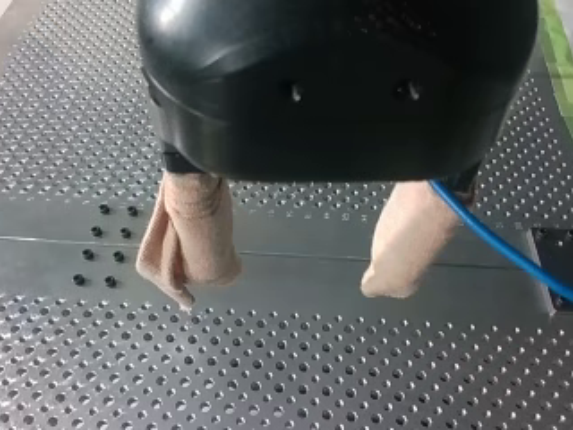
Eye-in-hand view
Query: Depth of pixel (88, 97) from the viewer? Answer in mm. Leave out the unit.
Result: 712
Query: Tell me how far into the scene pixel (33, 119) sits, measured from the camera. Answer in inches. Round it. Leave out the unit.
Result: 27
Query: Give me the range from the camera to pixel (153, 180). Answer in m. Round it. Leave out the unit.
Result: 0.62
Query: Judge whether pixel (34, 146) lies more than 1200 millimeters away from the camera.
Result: No
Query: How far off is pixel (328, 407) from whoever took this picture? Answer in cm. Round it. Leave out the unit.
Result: 45
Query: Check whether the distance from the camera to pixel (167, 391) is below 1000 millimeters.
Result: Yes
